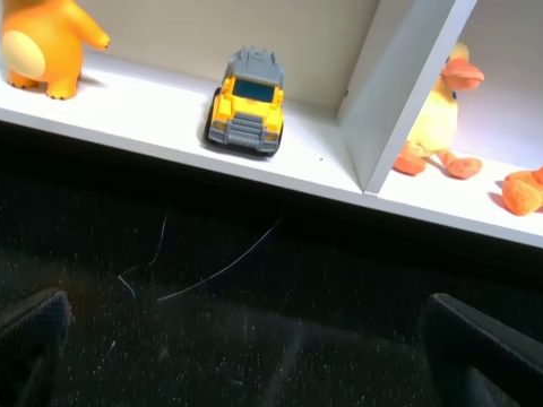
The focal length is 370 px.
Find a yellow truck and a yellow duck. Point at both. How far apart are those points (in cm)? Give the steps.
Yellow truck: pixel (244, 123), depth ≈ 28.5 cm
Yellow duck: pixel (432, 130), depth ≈ 34.5 cm
Offset across the image ≈ 18.2 cm
Depth offset = 34.5 − 28.5 = 6.0 cm
Distance = √(offset across the image² + depth offset²) = √(18.2² + 6.0²) = 19.2 cm
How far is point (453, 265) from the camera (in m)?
0.399
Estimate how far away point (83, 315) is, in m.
0.261
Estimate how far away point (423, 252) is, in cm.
40.7
